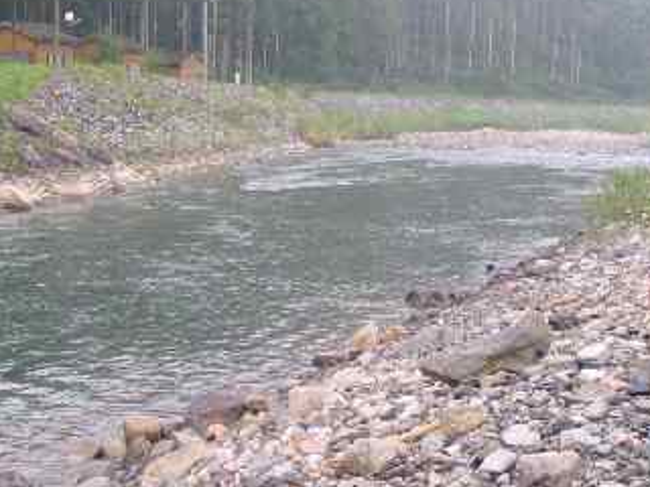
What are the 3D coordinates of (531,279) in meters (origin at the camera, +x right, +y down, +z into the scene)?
(3.09, 0.52, 15.01)

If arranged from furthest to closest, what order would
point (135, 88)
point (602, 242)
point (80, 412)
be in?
1. point (135, 88)
2. point (602, 242)
3. point (80, 412)

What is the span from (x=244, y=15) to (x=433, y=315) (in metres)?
67.5

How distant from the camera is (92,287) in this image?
16.4 metres

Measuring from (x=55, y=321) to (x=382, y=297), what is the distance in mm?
5156

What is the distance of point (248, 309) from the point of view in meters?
14.9

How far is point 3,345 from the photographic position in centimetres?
1266

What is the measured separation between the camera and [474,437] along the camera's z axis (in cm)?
655

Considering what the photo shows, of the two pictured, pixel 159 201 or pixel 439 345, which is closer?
pixel 439 345

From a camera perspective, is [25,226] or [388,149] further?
[388,149]

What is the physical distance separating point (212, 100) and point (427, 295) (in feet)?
123

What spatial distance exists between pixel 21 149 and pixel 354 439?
82.5ft

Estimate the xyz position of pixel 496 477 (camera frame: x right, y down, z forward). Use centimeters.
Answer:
(98, 134, 582)

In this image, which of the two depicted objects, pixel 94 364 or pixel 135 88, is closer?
pixel 94 364

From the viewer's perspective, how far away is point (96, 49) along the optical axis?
219ft

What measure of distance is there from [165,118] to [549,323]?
35.9 metres

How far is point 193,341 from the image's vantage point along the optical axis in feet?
42.9

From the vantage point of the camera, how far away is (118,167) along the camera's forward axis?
3353 centimetres

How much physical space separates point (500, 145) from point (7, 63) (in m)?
26.9

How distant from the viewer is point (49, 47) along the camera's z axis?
63.2m

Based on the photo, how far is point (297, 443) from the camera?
25.0ft

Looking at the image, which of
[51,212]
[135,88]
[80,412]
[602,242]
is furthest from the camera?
[135,88]

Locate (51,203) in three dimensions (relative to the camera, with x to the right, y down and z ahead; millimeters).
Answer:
(-7576, -1101, 27032)
